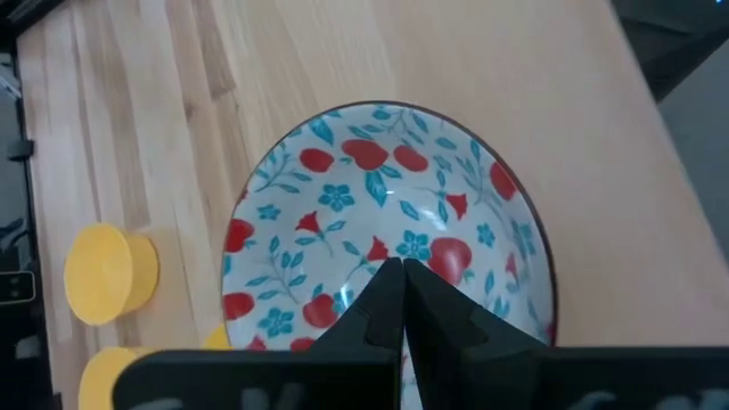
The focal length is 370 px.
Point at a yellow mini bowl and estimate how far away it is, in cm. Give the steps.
Pixel: (112, 265)
Opposite edges: (111, 226), (111, 320)
Size in pixels = 320 - 226 = 94 px
Physical size: about 10.9 cm
Depth = focal length * physical size / size in pixels = 370 * 10.9 / 94 = 42.9 cm
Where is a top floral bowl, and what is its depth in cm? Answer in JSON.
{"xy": [340, 212], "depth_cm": 16.2}
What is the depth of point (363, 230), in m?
0.163
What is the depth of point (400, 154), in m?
0.141
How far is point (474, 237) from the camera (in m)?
0.139
